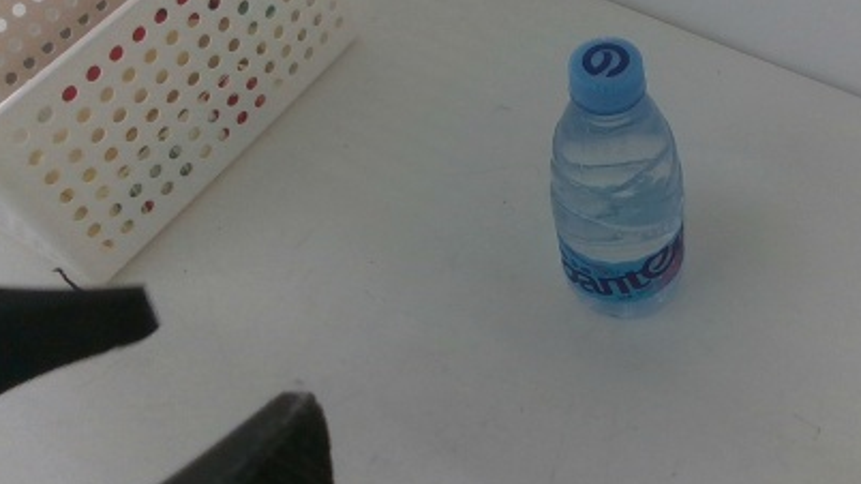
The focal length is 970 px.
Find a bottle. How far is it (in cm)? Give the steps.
Location: (617, 165)
Opposite edges: (551, 177), (682, 177)
Span in the image = 682 - 551 = 131 px
Real span ~ 6.0 cm
Depth = focal length * real span / span in the image = 970 * 6.0 / 131 = 44.4 cm
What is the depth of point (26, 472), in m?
0.493
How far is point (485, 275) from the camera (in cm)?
54.4
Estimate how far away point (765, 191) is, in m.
0.568
